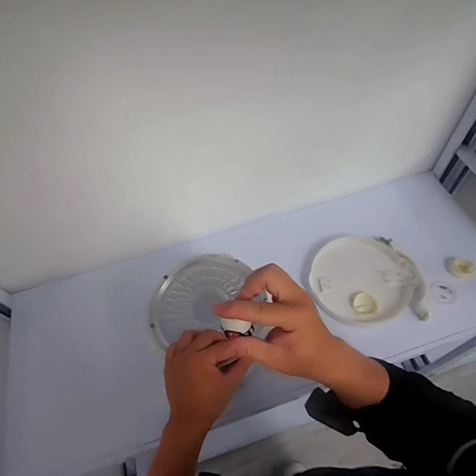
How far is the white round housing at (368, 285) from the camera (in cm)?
76.1
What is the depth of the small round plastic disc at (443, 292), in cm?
73.0
